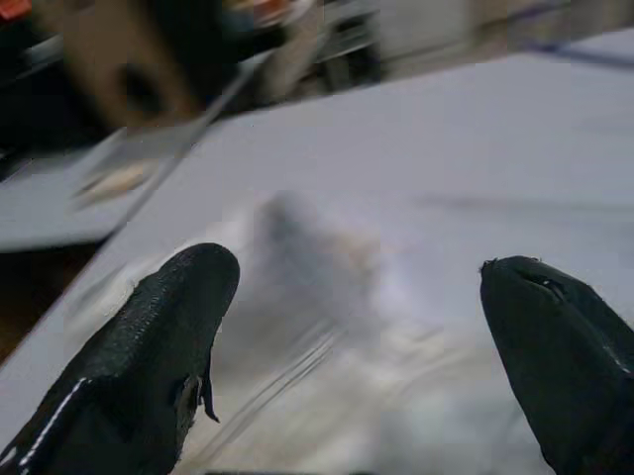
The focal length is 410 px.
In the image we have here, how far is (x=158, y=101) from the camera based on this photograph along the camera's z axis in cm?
82.4

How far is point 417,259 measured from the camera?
1.129ft

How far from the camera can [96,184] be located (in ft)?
2.35

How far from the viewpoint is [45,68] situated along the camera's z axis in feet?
2.72

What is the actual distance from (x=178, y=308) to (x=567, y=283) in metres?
0.07

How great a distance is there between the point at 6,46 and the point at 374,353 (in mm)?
1041

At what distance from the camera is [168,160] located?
70.8 centimetres

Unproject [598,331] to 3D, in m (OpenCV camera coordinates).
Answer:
(0.045, 0.015, 0.065)

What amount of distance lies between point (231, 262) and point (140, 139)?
0.84 metres

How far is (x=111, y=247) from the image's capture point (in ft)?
1.81

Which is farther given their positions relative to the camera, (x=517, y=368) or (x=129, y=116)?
(x=129, y=116)

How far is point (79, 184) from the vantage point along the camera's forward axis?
767 mm

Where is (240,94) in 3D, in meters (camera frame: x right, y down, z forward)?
(-0.170, -0.312, 0.857)

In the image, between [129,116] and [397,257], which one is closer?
[397,257]

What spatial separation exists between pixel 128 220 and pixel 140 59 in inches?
14.93

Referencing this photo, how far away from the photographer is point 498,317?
0.09 m
